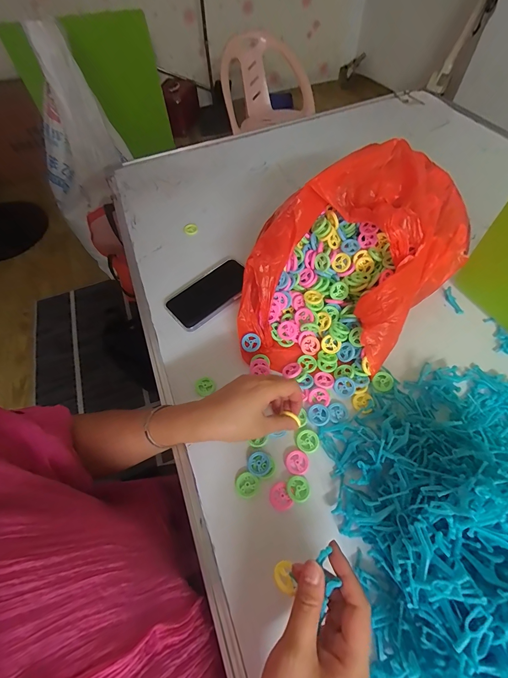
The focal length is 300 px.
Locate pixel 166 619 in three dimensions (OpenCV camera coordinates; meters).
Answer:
(-0.079, 0.254, 0.270)

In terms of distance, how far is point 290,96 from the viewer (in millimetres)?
1591

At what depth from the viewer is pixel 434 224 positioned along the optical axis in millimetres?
446

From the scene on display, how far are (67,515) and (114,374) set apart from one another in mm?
801

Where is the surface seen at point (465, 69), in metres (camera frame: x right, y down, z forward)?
(0.989, -1.258, 1.392)

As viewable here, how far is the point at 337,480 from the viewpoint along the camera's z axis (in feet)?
1.228

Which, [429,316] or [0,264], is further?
[0,264]

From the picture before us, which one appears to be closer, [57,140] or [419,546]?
[419,546]

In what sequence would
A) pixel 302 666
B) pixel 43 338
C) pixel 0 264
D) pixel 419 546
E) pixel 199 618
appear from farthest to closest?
pixel 0 264 > pixel 43 338 > pixel 199 618 > pixel 419 546 > pixel 302 666

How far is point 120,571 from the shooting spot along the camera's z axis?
0.256 meters

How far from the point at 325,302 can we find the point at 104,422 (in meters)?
0.358

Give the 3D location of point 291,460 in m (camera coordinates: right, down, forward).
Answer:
(0.049, 0.156, 0.384)

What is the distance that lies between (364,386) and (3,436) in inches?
16.40

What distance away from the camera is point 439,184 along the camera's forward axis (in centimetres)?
45.9

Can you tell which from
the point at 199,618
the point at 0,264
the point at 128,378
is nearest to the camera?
the point at 199,618

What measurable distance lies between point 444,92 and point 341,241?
1672mm

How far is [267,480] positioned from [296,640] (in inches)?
6.30

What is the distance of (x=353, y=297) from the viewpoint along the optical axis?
1.570 feet

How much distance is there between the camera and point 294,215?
1.384 feet

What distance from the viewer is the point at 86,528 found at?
0.261m

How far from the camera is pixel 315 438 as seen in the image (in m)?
0.394

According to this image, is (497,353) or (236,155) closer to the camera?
(497,353)

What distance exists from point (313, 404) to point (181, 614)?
0.878ft
